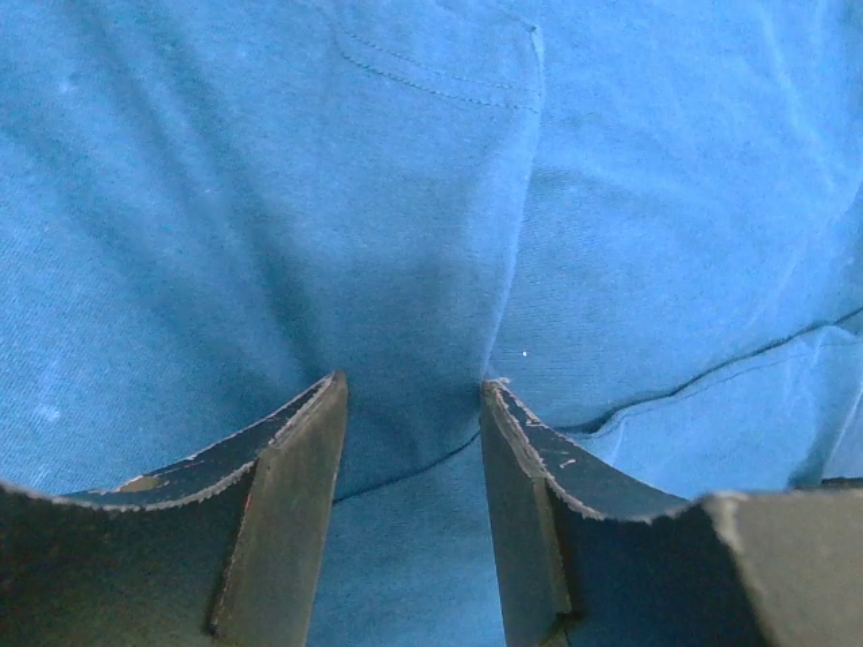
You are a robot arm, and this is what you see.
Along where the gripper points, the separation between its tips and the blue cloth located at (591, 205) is 6 centimeters.
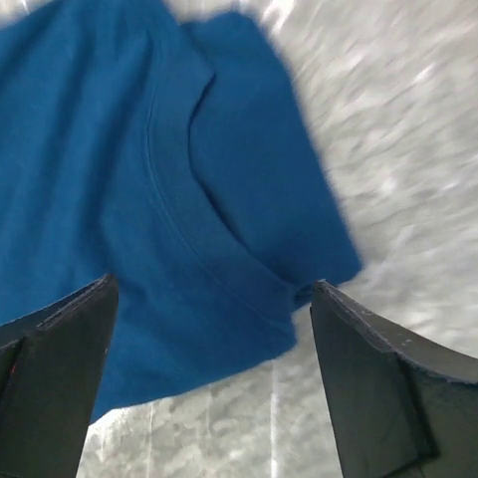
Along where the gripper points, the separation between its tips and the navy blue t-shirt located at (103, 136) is 9 centimeters.
